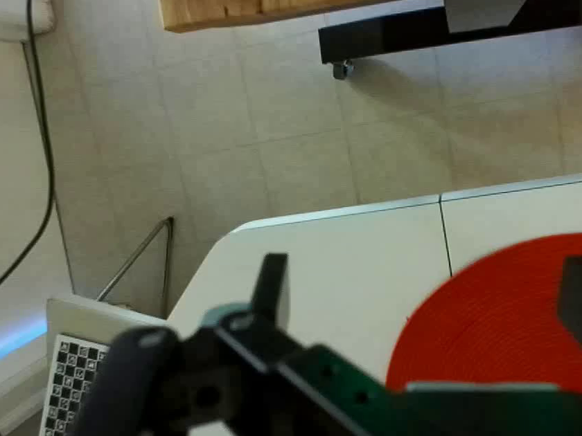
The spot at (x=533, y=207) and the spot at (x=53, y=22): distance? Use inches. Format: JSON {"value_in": 57.2}
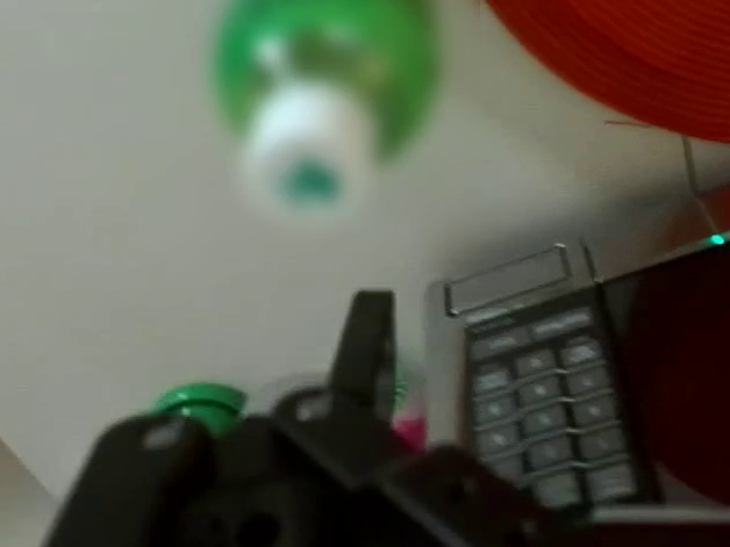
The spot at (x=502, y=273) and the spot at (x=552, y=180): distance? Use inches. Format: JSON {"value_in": 2.3}
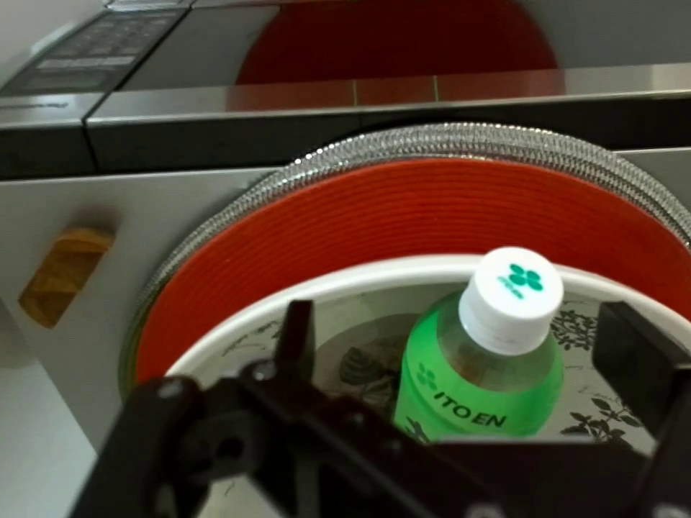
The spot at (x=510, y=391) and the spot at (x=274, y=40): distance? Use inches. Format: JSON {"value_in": 10.7}
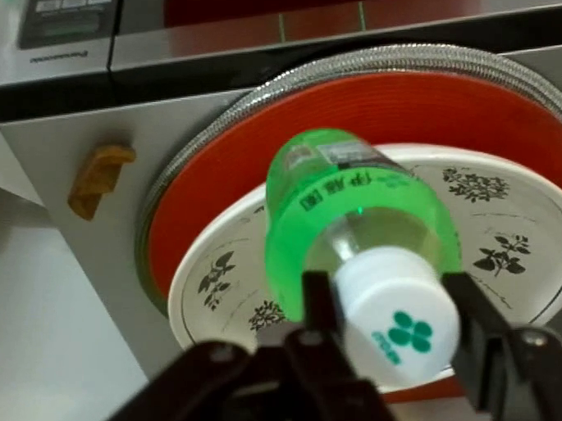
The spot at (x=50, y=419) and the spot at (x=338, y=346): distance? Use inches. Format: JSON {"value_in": 29.5}
